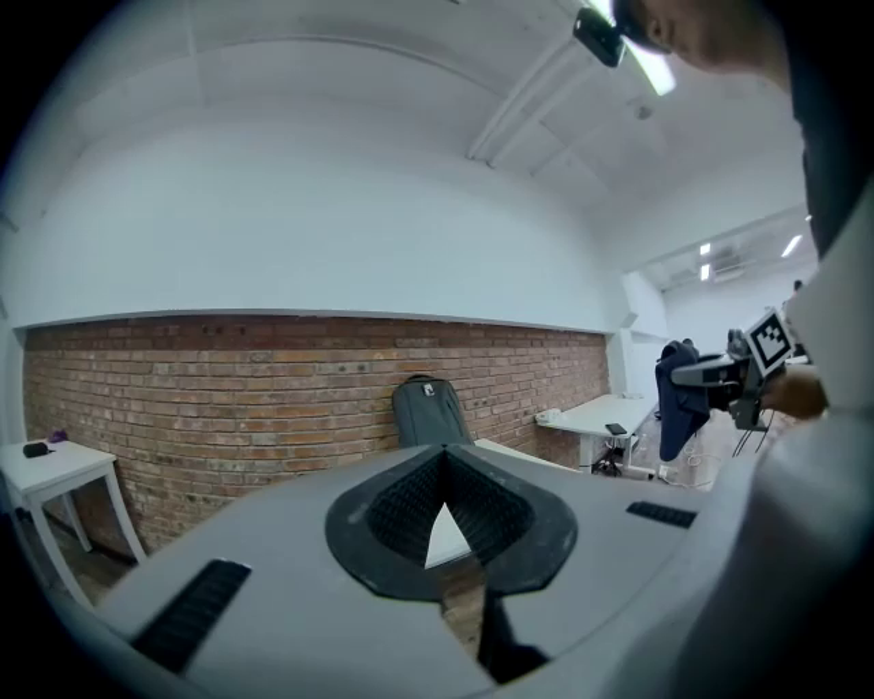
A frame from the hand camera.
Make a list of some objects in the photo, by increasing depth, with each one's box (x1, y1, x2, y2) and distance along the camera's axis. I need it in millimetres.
- dark gray backpack: [392, 374, 473, 448], 800 mm
- white side table: [539, 395, 658, 478], 1096 mm

